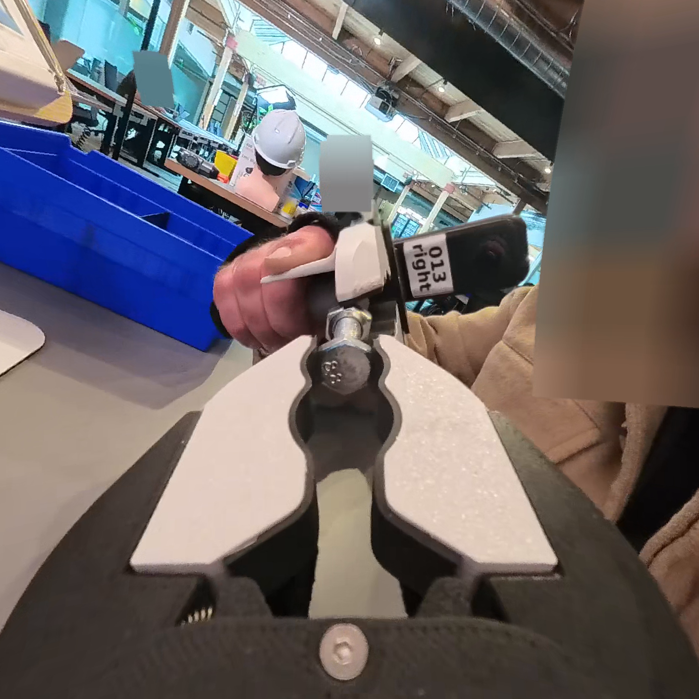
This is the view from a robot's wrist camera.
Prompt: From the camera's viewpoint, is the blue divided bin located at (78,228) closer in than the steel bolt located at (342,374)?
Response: no

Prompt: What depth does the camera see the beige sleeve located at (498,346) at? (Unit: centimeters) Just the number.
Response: 41.5

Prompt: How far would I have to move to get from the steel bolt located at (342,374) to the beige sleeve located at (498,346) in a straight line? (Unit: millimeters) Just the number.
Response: 331

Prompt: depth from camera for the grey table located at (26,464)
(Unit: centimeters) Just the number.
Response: 21.7

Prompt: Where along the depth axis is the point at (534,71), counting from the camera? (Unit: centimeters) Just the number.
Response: 358.7

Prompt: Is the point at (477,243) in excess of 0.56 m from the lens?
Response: no

